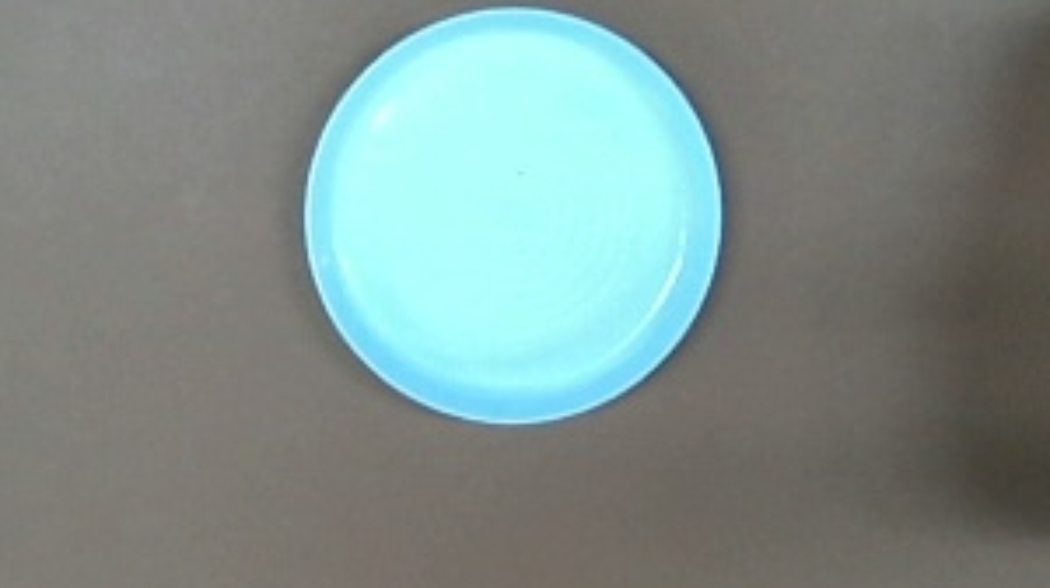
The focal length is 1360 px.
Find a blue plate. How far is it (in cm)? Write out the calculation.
Position in the image: (512, 180)
Opposite edges: (306, 215), (719, 215)
Span in the image = 719 - 306 = 413 px
Physical span: about 18.6 cm
Distance from the camera = focal length * physical span / span in the image = 1360 * 18.6 / 413 = 61.2 cm
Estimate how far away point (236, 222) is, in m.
0.63
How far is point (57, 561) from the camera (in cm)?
64.8
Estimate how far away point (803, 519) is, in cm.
64.5
